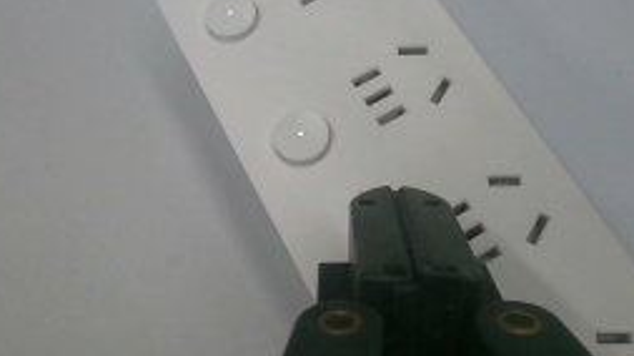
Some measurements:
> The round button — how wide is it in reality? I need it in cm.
Looks like 1.4 cm.
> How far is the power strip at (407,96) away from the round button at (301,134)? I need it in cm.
About 2.8 cm.
